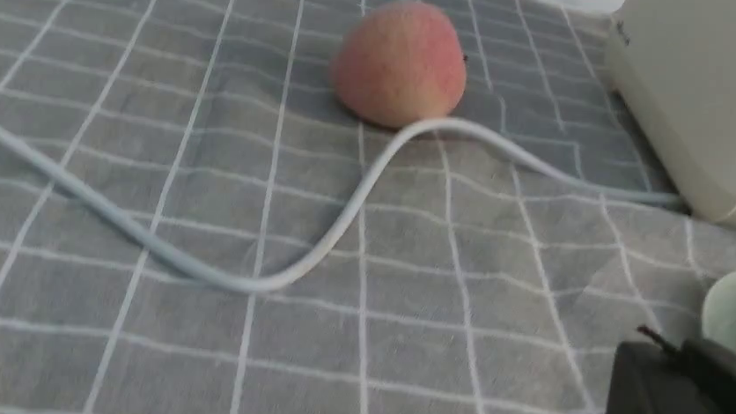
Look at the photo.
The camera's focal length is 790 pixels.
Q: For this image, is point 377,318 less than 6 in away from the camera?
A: No.
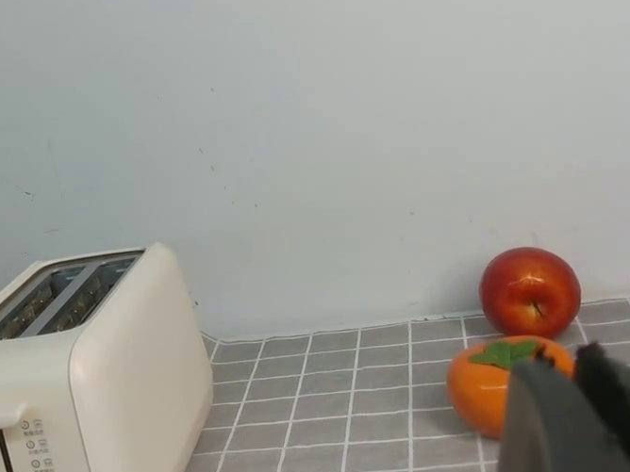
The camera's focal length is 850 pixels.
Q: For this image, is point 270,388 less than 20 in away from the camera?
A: No.
